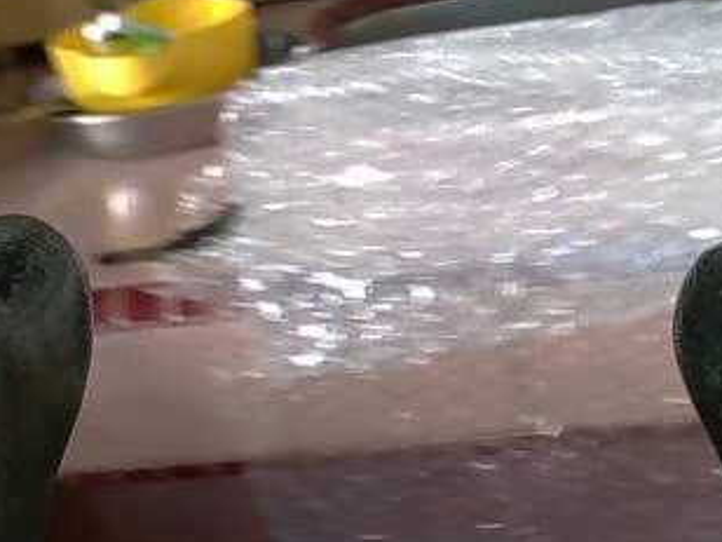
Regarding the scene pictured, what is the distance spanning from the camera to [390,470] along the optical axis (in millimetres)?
363

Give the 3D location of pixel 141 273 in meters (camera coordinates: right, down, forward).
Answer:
(-0.085, 0.001, 0.362)

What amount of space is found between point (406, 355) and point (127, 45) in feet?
0.72

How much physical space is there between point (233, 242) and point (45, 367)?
0.26m

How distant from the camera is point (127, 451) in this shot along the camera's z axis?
1.217ft

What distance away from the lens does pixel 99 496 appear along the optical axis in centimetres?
38.8

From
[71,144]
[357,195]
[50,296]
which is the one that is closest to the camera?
[50,296]

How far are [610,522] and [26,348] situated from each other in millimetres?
332

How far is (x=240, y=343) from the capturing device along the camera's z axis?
1.083 feet

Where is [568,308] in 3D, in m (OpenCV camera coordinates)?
(0.067, 0.012, 0.309)

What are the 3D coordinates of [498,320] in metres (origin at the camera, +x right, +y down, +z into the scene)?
(0.045, 0.016, 0.314)

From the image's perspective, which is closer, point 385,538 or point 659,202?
point 659,202

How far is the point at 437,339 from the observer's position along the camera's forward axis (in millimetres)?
319

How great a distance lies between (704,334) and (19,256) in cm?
6.9

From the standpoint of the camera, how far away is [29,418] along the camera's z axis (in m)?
0.08

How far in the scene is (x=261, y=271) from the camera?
0.33 m

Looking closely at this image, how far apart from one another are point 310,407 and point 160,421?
62 millimetres

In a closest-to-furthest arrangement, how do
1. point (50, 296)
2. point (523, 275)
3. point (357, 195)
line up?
point (50, 296) < point (523, 275) < point (357, 195)

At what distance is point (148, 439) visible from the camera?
0.37 meters

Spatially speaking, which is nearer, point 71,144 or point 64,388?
point 64,388

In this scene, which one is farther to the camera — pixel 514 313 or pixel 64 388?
pixel 514 313

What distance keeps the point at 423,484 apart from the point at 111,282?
143mm

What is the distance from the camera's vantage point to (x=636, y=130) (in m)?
0.34
